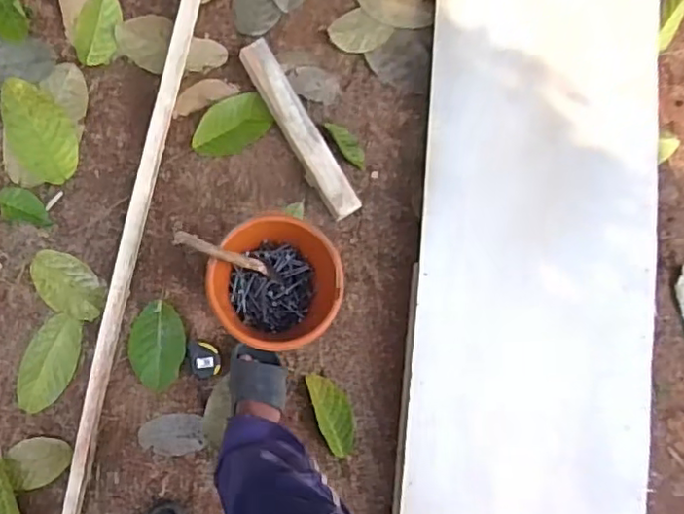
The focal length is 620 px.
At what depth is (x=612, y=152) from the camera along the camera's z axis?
1.403m

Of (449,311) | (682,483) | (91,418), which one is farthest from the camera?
(682,483)

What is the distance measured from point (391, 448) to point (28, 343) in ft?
2.586

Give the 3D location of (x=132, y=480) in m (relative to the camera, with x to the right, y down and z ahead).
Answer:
(-0.431, 0.460, 1.192)

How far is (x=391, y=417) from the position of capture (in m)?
1.312

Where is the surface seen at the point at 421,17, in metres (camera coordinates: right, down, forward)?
(0.157, -0.509, 1.404)

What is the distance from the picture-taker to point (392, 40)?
4.520 ft

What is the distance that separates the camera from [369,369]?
1322 mm

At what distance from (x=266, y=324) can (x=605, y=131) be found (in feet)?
2.653

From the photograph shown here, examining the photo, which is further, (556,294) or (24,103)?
(556,294)

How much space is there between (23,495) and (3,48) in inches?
37.67

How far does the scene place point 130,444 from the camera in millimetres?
1203

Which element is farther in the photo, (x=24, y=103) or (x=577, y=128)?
(x=577, y=128)

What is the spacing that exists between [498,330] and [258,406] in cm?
51.6

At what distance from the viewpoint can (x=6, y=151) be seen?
1.237 m

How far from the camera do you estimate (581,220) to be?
1389 mm

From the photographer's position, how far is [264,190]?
1342mm

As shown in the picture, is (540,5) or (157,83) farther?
(540,5)

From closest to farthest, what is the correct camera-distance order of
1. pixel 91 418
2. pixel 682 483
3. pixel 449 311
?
pixel 91 418 → pixel 449 311 → pixel 682 483

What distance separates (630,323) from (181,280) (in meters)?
0.932

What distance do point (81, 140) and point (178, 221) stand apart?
277 mm

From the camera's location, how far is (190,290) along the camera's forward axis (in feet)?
4.149

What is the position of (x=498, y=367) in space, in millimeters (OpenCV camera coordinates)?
(308, 229, 1322)
